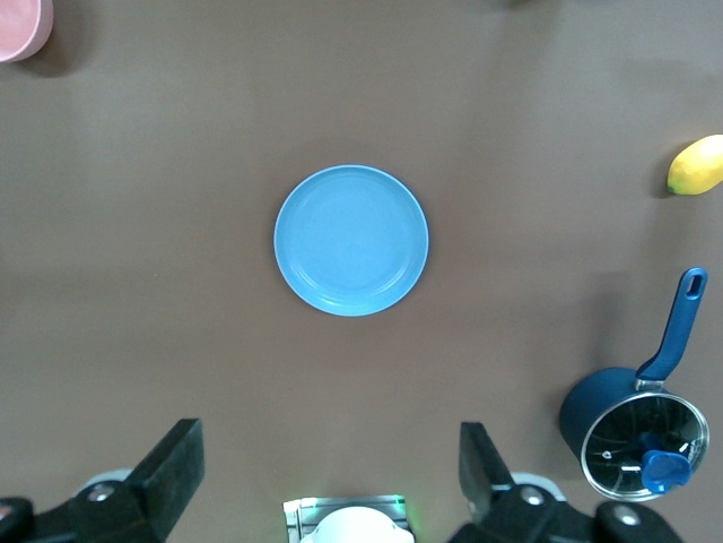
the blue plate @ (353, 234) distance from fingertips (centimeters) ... 43.3
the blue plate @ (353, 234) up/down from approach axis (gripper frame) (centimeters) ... up: 6.2
